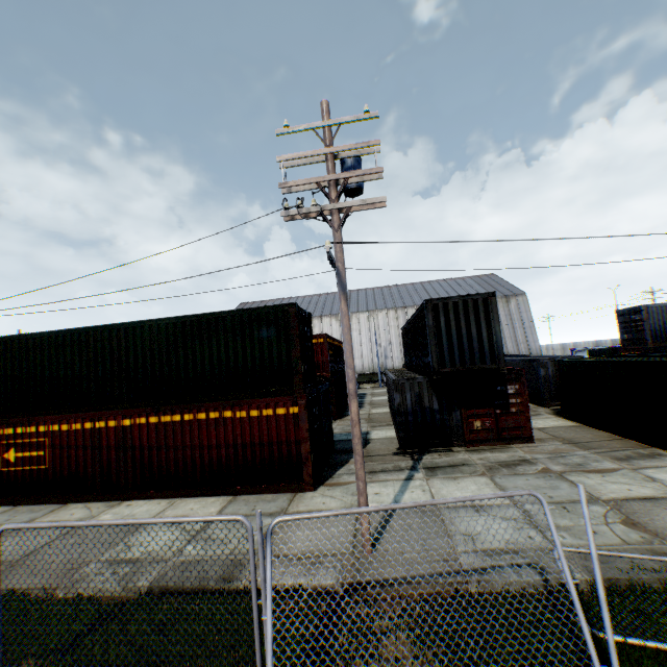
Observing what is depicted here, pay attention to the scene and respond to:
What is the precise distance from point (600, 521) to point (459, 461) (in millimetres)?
5004

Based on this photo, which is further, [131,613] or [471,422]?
[471,422]

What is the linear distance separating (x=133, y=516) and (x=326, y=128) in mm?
11737

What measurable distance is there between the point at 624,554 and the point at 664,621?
1.52 meters

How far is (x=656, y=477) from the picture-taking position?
9.12 metres

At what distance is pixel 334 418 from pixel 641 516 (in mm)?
16948

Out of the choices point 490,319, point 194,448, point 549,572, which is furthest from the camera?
point 490,319

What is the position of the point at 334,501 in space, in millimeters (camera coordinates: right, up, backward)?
(15, -4798, -9508)

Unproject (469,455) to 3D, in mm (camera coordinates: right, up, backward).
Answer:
(5098, -4590, -12500)

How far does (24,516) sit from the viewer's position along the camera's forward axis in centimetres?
1059

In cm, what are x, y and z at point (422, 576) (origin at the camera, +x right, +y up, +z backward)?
(159, -434, -595)

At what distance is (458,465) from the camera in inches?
456

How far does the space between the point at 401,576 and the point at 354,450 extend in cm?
230

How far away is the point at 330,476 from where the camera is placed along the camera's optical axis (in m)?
11.6

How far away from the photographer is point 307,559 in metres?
6.82

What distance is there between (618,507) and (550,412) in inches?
498

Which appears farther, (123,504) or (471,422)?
(471,422)

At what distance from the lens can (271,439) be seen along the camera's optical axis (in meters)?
10.7

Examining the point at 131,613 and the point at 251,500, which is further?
the point at 251,500

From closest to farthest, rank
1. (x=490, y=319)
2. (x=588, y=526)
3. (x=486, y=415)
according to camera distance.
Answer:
(x=588, y=526), (x=490, y=319), (x=486, y=415)

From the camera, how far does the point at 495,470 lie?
10766mm

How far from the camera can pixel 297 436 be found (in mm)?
10641

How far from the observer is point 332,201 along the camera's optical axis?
7406 mm
